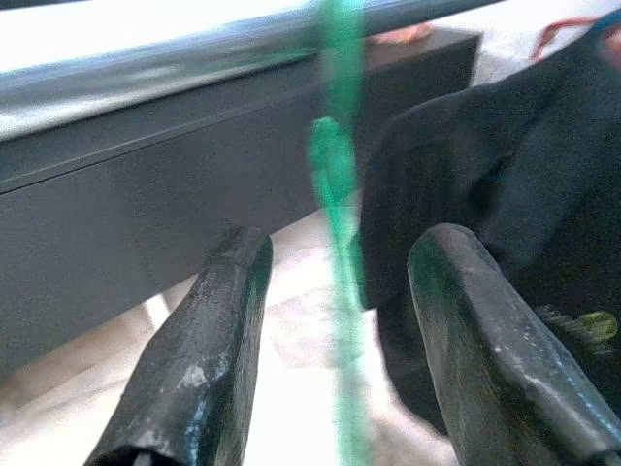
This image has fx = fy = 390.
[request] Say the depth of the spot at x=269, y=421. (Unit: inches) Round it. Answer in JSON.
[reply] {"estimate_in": 32}
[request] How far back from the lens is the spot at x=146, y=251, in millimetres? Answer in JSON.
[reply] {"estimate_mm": 714}
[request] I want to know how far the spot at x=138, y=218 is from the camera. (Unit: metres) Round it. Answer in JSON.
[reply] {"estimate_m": 0.67}
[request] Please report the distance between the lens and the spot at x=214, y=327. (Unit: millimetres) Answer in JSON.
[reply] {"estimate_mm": 60}
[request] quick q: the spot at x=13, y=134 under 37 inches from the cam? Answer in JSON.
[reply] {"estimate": true}
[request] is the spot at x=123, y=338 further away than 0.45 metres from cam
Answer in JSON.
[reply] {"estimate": true}
